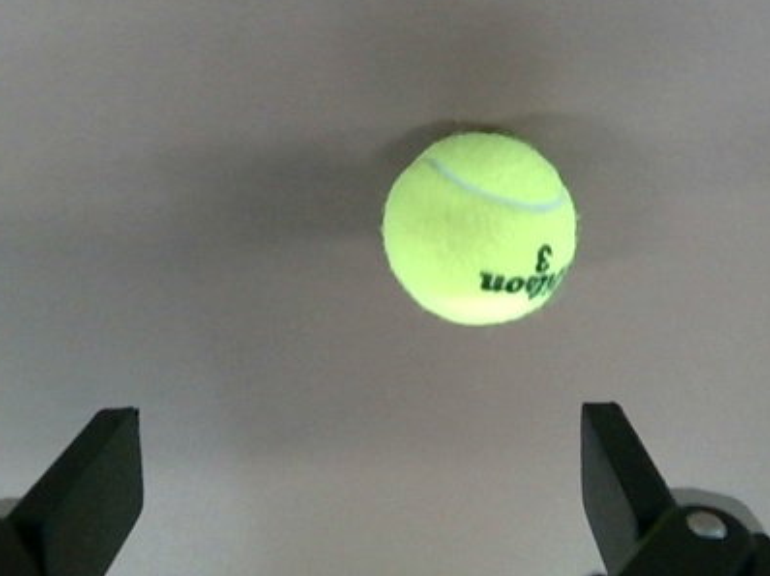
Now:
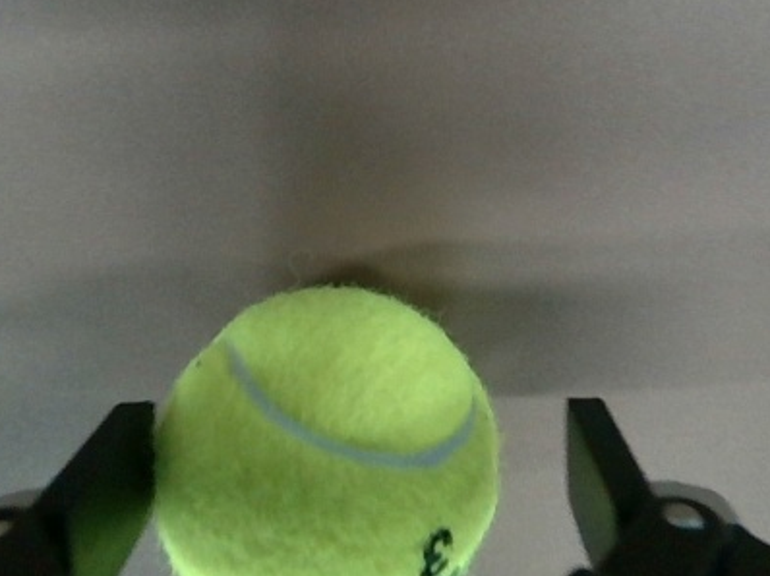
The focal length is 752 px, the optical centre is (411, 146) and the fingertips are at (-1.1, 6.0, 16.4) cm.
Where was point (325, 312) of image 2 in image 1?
[481, 139]
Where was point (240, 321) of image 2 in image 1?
[433, 145]
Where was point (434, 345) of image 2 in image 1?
[540, 158]
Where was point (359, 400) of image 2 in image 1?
[503, 177]
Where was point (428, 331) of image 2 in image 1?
[536, 152]
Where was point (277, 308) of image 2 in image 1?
[454, 138]
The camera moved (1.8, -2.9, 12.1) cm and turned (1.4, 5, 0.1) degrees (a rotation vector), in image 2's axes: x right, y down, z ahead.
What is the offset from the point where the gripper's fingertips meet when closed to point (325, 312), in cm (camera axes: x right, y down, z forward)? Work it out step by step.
Match in image 1: (481, 139)
Lens distortion: small
With the camera's turn undone = (481, 139) rotated by (-1.4, -5, -0.1) degrees = (415, 157)
Shift in y = 157 − 312 = -155 px
Pixels from centre = 157 − 146 = 11 px
Depth = (focal length × move down − pixels from centre × move ahead) / shift = (752 × (-2.9) − 11 × 12.1) / (-155) = (-2180.8 − 133.1) / (-155) = -2313.9 / (-155) = 14.9 cm
Right of the camera = (x − centre x) × depth / focal length = (325 − 411) × 14.9 / 752 = -1.7 cm
Down from the camera = (y − centre y) × depth / focal length = (312 − 146) × 14.9 / 752 = 3.3 cm
Offset = (right, down, depth) − fingertips = (-1.7, 3.3, 14.9) − (-1.1, 6.0, 16.4) = (-0.6, -2.7, -1.5) cm
Would closing now pinch that exact spot? no
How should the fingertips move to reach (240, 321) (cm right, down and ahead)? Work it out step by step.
Match in image 1: (433, 145)
Lens distortion: small
With the camera's turn undone = (433, 145) rotated by (-1.4, -5, -0.1) degrees = (367, 163)
Shift in y = 163 − 321 = -158 px
Pixels from centre = 163 − 146 = 17 px
Depth = (focal length × move down − pixels from centre × move ahead) / shift = (752 × (-2.9) − 17 × 12.1) / (-158) = (-2180.8 − 205.7) / (-158) = -2386.5 / (-158) = 15.1 cm
Right of the camera = (x − centre x) × depth / focal length = (240 − 411) × 15.1 / 752 = -3.4 cm
Down from the camera = (y − centre y) × depth / focal length = (321 − 146) × 15.1 / 752 = 3.5 cm
Offset = (right, down, depth) − fingertips = (-3.4, 3.5, 15.1) − (-1.1, 6.0, 16.4) = (-2.3, -2.5, -1.3) cm
Would closing now pinch that exact spot? no
